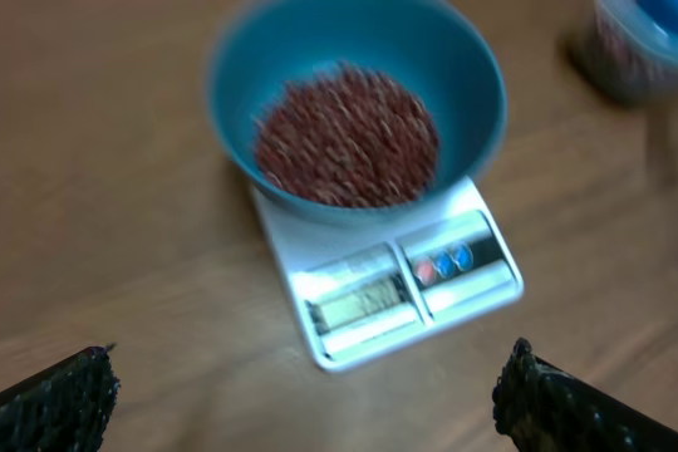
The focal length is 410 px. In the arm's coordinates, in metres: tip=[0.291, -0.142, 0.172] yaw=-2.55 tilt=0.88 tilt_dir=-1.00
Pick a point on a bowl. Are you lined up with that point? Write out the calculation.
Bowl: pixel (408, 38)
Where the gripper would land if lowered straight down: (302, 396)
Offset right in the image ≈ 0.066 m
Offset up in the image ≈ 0.222 m
Image right, in the arm's axes = (cos(yaw), sin(yaw)) = (cos(-2.55), sin(-2.55)) = (-0.830, -0.558)
Image up, in the arm's axes = (-sin(yaw), cos(yaw)) = (0.558, -0.830)
Move = offset right × image right + offset up × image up = 0.066 × (-0.830, -0.558) + 0.222 × (0.558, -0.830) = (0.069, -0.221) m
Goal = tip + move = (0.291, -0.142) + (0.069, -0.221) = (0.360, -0.363) m
Distance to move = √(0.069² + (-0.221)²) = 0.232 m
Lined up (within 0.02 m)? 0.232 ≥ 0.02, so no
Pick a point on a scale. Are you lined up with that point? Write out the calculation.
Scale: pixel (392, 280)
Where the gripper would land if lowered straight down: (302, 396)
Offset right in the image ≈ 0.058 m
Offset up in the image ≈ 0.072 m
Image right, in the arm's axes = (cos(yaw), sin(yaw)) = (cos(-2.55), sin(-2.55)) = (-0.830, -0.558)
Image up, in the arm's axes = (-sin(yaw), cos(yaw)) = (0.558, -0.830)
Move = offset right × image right + offset up × image up = 0.058 × (-0.830, -0.558) + 0.072 × (0.558, -0.830) = (-0.008, -0.092) m
Goal = tip + move = (0.291, -0.142) + (-0.008, -0.092) = (0.283, -0.234) m
Distance to move = √((-0.008)² + (-0.092)²) = 0.092 m
Lined up (within 0.02 m)? 0.092 ≥ 0.02, so no
